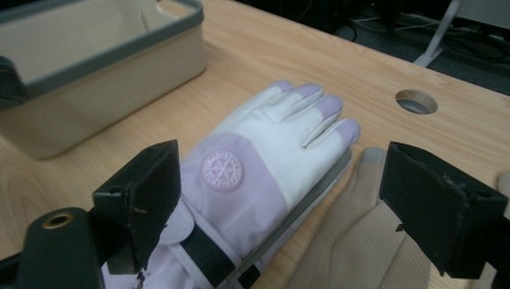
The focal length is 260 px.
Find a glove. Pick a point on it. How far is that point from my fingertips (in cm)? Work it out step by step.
Where the fingertips would meet: at (275, 159), depth ≈ 11.2 cm
Glove: at (255, 165), depth ≈ 18.3 cm
Forward = object depth - fingertip depth = 18.3 - 11.2 = 7.1 cm
Right of the fingertips ≈ -0.8 cm
Down from the fingertips ≈ 0.8 cm
Straight-line distance = √(forward² + right² + down²) = √(7.1² + (-0.8)² + 0.8²) = 7.2 cm
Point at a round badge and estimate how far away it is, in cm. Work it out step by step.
Position in the image: (221, 167)
Edge pixels: (202, 170), (242, 170)
Apparent span = 242 - 202 = 40 px
Actual span ≈ 2.7 cm
Distance from the camera = focal length · actual span / apparent span = 260 · 2.7 / 40 = 17.6 cm
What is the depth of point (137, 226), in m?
0.066
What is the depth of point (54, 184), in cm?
26.3
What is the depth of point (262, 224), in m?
0.163
